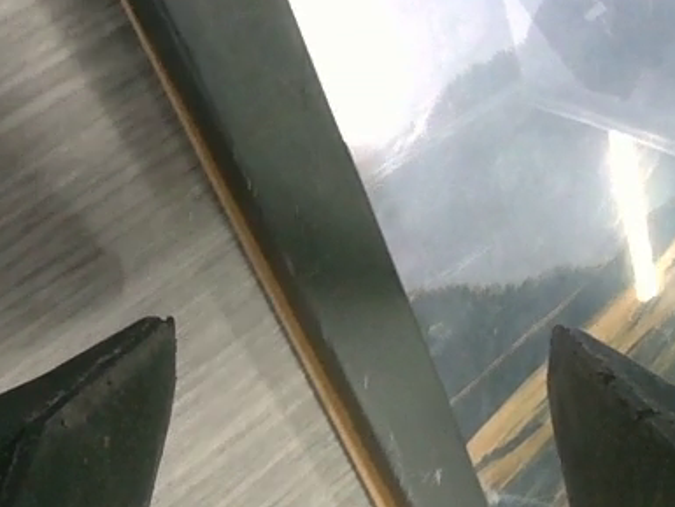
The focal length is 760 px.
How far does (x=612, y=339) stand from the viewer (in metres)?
0.251

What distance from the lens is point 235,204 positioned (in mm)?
152

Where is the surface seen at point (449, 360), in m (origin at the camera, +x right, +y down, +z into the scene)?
(0.032, 0.030, 0.213)

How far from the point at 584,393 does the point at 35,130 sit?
10.5 centimetres

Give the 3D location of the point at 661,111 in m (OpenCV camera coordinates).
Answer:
(0.094, -0.041, 0.214)

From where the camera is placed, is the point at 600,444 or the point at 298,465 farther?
the point at 298,465

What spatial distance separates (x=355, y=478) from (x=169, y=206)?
10.7 centimetres

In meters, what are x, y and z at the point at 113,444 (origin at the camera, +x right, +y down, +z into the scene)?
(-0.033, 0.029, 0.115)

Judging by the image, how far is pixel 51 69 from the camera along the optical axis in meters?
0.134

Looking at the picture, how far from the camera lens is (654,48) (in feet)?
0.663

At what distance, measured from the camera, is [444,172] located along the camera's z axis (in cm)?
18.3

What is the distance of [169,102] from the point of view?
146 mm

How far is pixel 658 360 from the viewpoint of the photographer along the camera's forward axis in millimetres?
271

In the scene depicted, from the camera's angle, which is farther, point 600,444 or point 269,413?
point 269,413

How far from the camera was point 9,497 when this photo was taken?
0.083 meters

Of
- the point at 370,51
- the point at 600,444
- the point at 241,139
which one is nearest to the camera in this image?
the point at 600,444

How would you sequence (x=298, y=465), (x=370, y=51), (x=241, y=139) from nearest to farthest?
(x=241, y=139) → (x=370, y=51) → (x=298, y=465)

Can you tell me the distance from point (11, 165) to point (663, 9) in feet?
0.540

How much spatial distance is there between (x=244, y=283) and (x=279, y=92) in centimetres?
5.2

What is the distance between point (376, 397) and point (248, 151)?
0.064 m

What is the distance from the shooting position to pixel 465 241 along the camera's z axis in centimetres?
19.6

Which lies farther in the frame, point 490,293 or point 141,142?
point 490,293

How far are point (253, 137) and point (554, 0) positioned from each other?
87 mm
